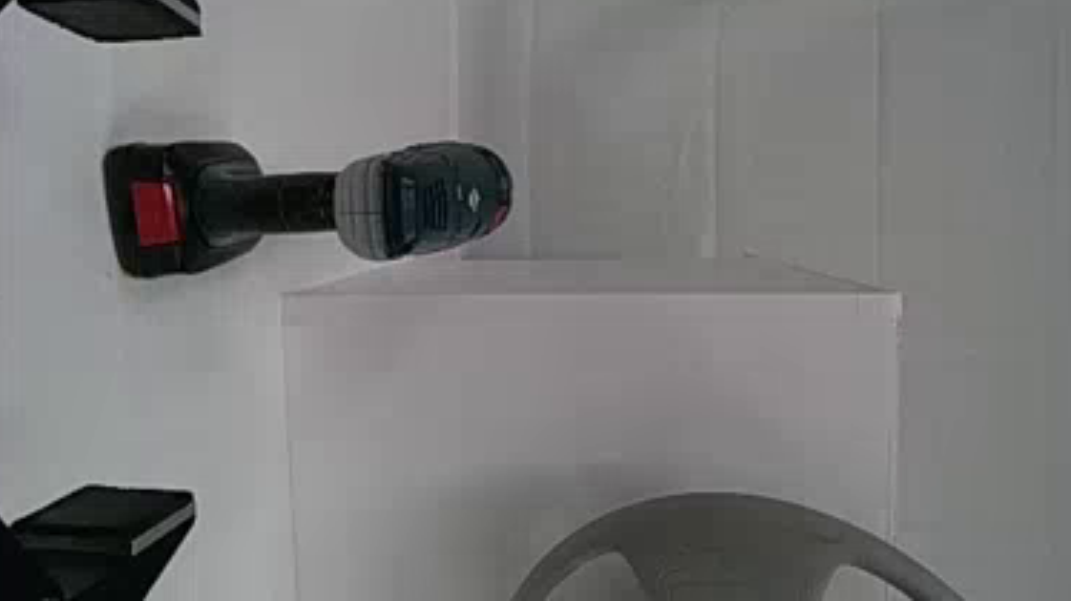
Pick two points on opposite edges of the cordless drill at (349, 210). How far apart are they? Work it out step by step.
True span ≈ 18.8 cm
Edges: (110, 210), (508, 210)
Apparent span = 508 - 110 = 398 px
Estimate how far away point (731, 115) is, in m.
0.93
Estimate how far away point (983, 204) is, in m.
0.88
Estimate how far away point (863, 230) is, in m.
0.91
